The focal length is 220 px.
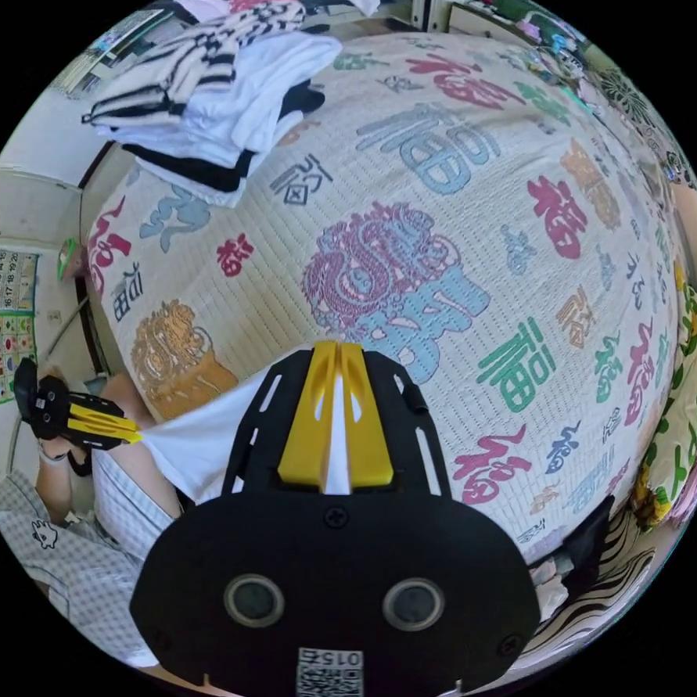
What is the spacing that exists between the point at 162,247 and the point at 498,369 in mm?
396

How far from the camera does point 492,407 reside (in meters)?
0.18

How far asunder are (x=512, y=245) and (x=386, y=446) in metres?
0.22

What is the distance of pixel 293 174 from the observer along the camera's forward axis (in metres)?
0.17

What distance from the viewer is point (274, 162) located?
0.573 ft

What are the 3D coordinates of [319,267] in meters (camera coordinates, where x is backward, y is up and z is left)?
(-0.184, 0.071, 0.025)

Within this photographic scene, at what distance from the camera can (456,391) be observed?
0.600 feet

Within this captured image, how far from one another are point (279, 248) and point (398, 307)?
0.395ft

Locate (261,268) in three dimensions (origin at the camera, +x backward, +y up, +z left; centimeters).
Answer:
(-18.8, 7.5, 8.1)

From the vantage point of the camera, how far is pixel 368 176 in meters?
0.17

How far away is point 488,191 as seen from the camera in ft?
0.53

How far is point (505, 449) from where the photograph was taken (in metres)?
0.18

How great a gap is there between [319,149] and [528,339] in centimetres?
28.2

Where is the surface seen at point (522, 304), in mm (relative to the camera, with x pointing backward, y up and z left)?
(-171, 41, -167)

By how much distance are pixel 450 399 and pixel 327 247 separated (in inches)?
6.80

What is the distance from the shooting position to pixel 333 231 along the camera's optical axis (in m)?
0.18

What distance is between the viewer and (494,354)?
0.18 meters

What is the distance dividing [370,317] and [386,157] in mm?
163
